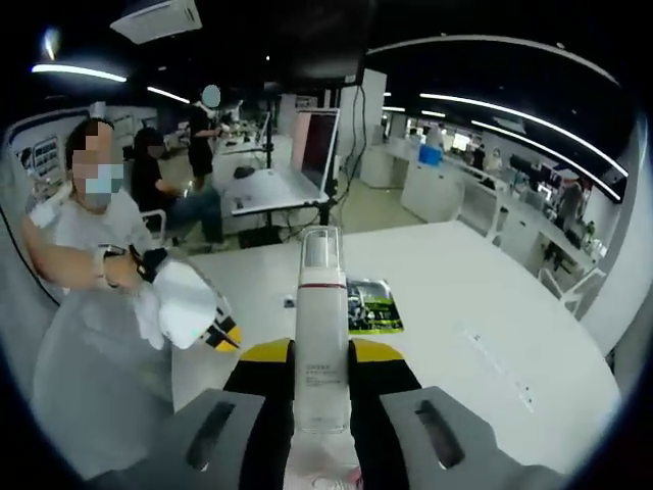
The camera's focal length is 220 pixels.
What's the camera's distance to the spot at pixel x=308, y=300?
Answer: 0.112 m.
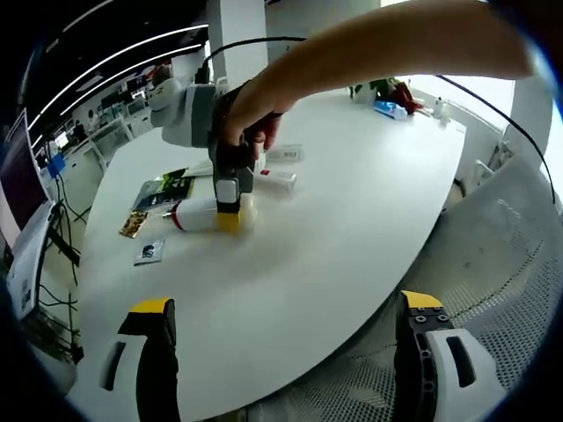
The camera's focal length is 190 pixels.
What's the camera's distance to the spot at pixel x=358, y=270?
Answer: 0.209 m.
